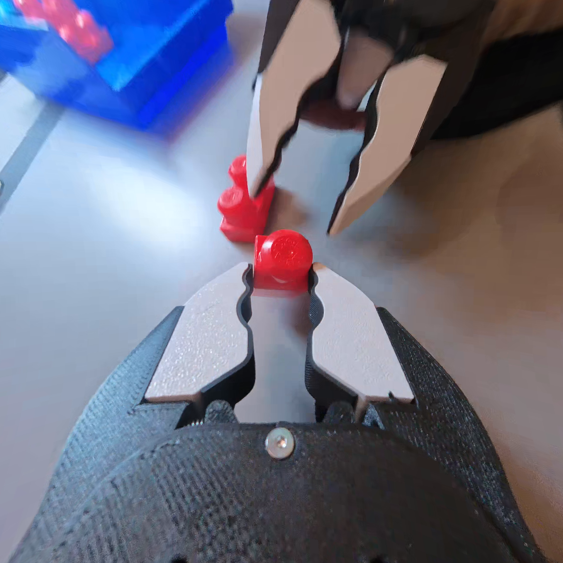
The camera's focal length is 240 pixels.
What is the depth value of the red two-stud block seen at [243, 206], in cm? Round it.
17 centimetres
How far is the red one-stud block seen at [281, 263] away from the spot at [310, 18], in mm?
114 millimetres
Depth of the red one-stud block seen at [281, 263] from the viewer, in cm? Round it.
12 centimetres
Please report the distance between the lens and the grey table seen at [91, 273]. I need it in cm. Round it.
22 centimetres
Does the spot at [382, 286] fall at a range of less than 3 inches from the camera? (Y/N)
N
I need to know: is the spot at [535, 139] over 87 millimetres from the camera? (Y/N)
Y
